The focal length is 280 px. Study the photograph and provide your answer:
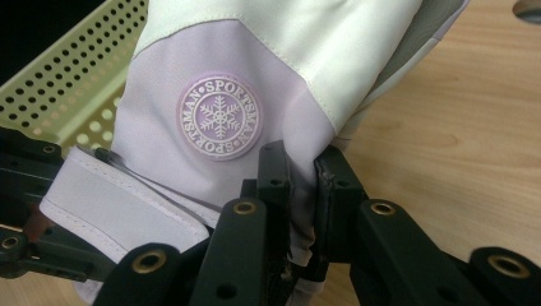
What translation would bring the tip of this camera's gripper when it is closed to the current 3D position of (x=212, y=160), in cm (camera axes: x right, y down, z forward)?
(-3.1, -0.4, -0.7)

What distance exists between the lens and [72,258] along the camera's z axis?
117 millimetres

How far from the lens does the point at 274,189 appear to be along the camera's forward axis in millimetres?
77

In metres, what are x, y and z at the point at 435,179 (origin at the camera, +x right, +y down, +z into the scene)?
(0.119, 0.019, 0.198)

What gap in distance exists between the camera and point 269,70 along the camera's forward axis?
96 mm

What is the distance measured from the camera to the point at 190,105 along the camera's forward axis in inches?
3.90

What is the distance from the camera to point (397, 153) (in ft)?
0.717

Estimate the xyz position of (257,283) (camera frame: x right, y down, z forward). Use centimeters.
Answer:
(-0.2, 2.3, 4.9)

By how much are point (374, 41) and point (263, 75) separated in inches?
1.46

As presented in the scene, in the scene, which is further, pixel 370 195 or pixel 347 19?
pixel 370 195

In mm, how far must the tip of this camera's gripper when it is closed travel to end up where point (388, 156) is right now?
137

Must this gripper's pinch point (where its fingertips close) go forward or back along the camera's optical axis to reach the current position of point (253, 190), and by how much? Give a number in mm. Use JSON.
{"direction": "back", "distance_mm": 22}

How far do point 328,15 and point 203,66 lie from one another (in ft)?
0.148

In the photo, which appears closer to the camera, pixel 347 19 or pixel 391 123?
pixel 347 19

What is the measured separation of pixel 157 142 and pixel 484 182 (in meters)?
0.206

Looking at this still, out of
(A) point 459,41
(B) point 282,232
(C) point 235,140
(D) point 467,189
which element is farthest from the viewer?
(A) point 459,41

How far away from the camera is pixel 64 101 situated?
39.0 cm

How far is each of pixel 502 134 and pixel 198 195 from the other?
0.218 meters

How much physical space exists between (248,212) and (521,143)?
22.0 centimetres

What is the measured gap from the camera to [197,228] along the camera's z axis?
93 mm

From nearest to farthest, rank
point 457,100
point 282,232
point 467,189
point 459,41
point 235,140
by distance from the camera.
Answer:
1. point 282,232
2. point 235,140
3. point 467,189
4. point 457,100
5. point 459,41

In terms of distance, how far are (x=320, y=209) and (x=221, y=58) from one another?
60 mm

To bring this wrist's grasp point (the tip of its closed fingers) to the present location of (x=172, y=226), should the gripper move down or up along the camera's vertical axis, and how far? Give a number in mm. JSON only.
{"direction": "down", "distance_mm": 18}

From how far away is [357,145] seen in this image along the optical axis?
9.17 inches

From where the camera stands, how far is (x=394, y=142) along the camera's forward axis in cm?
22.4

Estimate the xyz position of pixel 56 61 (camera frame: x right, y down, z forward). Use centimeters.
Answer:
(-29.0, -12.4, 37.4)
